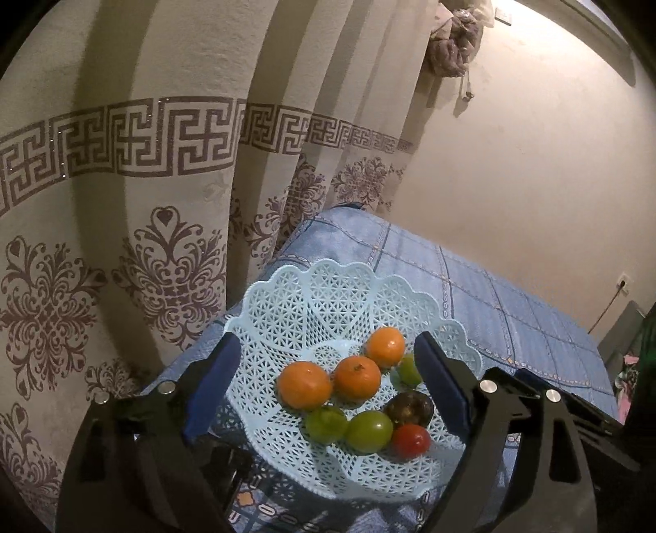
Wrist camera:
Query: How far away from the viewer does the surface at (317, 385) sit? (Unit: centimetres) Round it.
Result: 16
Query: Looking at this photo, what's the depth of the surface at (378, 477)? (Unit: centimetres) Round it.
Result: 12
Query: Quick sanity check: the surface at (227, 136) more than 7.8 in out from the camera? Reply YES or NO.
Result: NO
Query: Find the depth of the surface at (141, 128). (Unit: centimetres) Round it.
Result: 10
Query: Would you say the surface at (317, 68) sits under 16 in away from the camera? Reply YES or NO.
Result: YES
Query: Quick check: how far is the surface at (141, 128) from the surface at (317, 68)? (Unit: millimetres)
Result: 182
